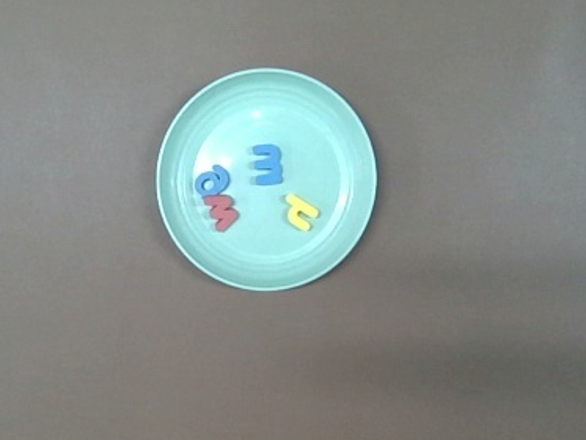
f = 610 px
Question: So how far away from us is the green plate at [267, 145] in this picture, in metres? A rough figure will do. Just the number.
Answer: 0.57

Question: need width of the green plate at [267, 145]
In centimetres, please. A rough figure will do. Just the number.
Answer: 20

